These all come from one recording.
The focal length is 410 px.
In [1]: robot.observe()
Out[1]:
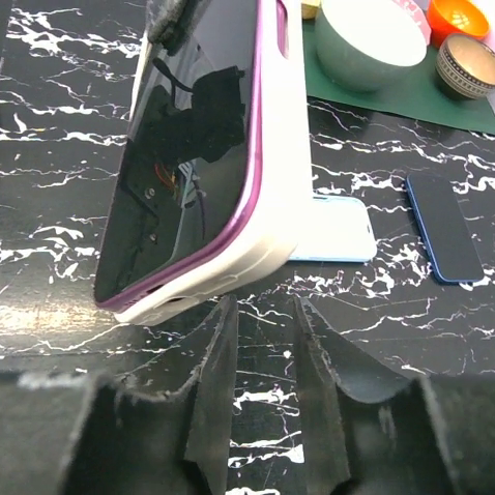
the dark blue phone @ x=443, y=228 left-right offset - Right by 21 cm.
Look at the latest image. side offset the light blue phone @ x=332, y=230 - Right by 7 cm.
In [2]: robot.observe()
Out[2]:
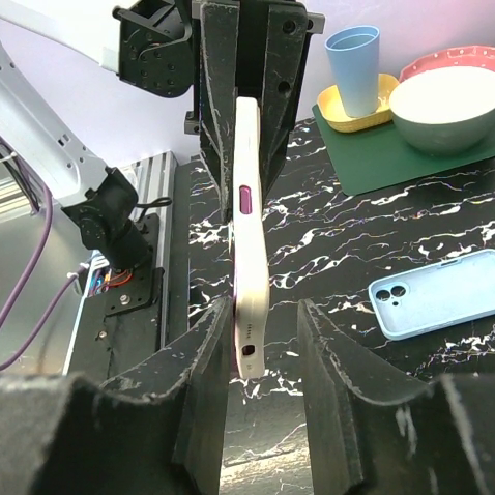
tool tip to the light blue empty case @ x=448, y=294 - 35 cm.
